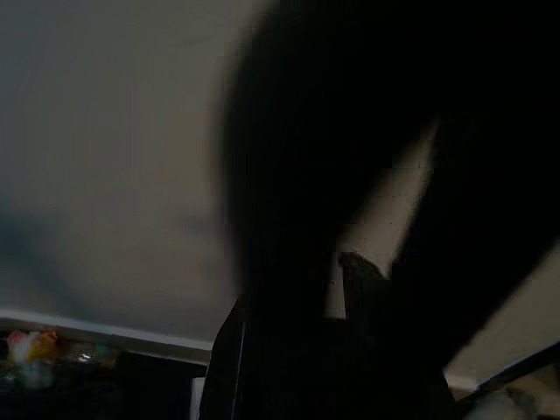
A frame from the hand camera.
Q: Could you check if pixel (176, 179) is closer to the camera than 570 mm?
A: Yep.
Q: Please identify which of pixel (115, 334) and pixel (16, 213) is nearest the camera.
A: pixel (16, 213)
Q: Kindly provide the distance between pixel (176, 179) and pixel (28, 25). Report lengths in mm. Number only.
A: 156
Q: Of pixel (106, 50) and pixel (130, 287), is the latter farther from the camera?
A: Yep.
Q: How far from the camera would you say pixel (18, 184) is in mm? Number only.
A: 377
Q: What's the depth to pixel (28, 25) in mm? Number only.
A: 244
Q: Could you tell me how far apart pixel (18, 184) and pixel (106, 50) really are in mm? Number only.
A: 217
